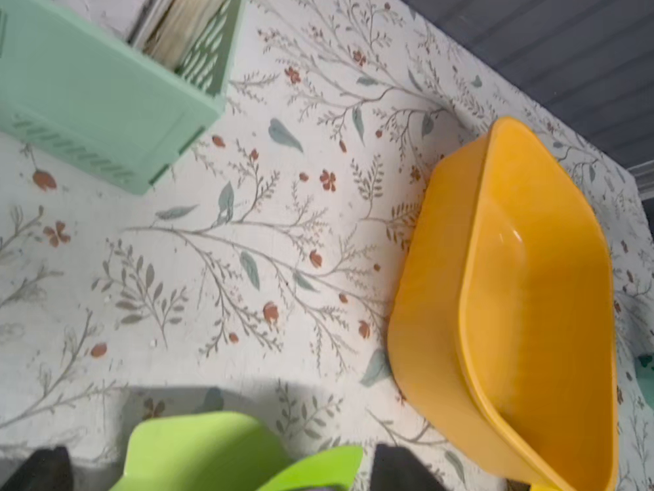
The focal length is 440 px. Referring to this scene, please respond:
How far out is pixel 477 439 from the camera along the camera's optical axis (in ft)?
0.975

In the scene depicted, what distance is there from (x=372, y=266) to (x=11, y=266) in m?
0.238

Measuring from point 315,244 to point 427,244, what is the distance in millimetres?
85

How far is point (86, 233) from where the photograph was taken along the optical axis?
0.195m

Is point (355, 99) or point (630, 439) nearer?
point (355, 99)

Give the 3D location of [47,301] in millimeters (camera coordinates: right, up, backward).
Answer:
(-126, -25, -177)

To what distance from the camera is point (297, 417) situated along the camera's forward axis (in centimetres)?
25.9

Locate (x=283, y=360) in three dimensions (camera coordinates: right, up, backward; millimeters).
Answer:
(-28, -62, -262)

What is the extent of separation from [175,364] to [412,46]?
387mm

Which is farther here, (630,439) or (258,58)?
(630,439)

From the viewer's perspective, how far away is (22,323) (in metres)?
0.168

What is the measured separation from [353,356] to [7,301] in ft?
0.683

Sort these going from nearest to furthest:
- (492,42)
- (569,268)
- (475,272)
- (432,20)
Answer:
(475,272) < (569,268) < (432,20) < (492,42)

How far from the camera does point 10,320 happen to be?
0.540 feet

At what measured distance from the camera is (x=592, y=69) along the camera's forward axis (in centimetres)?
62.3

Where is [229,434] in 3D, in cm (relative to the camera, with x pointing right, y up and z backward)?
(-4.9, -8.6, -21.3)

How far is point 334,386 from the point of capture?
0.929 feet

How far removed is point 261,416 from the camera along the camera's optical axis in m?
0.243

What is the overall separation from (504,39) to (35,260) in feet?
1.818

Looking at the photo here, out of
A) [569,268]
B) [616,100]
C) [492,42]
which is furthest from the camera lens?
[616,100]

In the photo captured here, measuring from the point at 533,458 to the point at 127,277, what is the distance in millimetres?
239

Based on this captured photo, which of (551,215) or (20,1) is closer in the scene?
(20,1)

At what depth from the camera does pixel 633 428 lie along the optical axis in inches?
21.29
